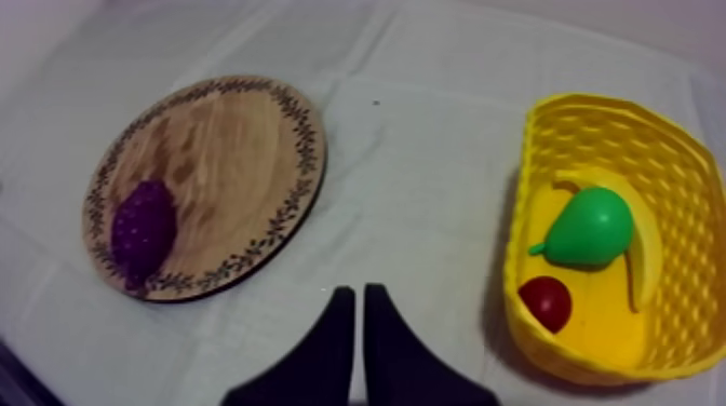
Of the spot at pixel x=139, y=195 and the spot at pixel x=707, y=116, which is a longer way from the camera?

the spot at pixel x=707, y=116

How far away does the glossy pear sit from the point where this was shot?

0.305 m

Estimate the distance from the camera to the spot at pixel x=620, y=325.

0.306 m

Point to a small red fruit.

x=546, y=303

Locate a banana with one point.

x=648, y=265

